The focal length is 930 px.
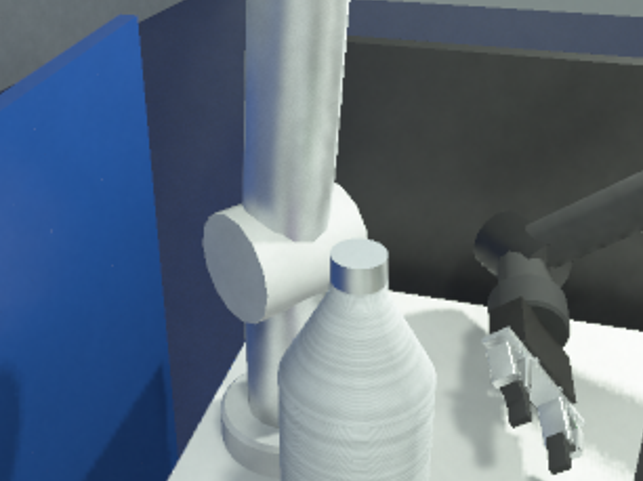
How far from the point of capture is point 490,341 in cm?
72.8

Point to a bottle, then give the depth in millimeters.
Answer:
(354, 475), 507 millimeters

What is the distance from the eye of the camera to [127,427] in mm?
1066

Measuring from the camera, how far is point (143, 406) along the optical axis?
110.6cm

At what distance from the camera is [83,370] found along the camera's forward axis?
93.4 cm

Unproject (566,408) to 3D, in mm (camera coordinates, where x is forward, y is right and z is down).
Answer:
(756, 191, 131)

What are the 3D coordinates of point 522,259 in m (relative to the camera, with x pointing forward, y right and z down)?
(0.842, 0.177, 0.016)

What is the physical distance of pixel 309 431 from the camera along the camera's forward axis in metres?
0.502

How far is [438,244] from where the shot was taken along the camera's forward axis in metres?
1.017

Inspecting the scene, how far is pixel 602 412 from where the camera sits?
0.849 m

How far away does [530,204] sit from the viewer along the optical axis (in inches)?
37.95
